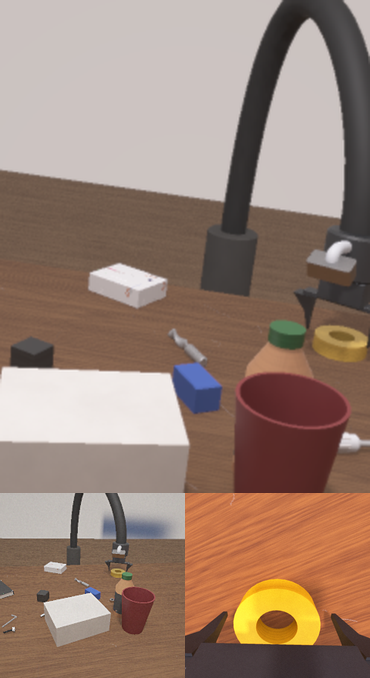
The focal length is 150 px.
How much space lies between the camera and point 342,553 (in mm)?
111

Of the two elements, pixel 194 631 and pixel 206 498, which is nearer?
pixel 206 498

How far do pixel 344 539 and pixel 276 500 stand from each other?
0.054 meters

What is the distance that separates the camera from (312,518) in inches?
4.03

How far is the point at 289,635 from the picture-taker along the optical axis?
12.5cm

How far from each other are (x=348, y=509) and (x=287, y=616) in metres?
0.093

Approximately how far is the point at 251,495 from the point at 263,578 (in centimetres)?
5.7

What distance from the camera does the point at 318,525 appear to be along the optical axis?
10.4 cm

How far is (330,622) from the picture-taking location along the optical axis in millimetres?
135

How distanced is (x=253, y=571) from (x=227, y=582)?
0.078 feet

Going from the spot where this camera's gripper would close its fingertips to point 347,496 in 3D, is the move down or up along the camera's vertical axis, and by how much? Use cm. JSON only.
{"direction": "up", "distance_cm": 7.8}

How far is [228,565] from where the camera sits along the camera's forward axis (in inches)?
4.59

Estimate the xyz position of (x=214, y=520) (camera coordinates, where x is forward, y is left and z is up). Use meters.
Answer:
(0.104, 0.044, 0.045)

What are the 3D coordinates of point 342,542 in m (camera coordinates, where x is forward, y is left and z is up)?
(0.108, -0.047, 0.031)

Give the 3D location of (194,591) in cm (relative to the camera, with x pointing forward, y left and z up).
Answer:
(12.6, 6.9, -0.5)

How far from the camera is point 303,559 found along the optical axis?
11.3cm

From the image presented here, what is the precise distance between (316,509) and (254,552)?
0.052 m

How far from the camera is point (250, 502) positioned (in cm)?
9.9

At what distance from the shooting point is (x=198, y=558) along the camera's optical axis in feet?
0.377

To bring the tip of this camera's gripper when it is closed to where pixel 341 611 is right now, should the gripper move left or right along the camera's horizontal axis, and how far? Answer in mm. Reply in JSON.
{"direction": "right", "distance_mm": 54}

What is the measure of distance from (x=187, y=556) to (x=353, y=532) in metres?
0.123

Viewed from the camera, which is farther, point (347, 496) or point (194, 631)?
point (194, 631)

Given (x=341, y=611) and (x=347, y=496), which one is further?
(x=341, y=611)

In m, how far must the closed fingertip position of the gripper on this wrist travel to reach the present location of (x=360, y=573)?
0.071

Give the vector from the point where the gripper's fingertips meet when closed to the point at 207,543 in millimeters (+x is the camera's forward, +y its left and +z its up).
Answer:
(1, 53, 52)
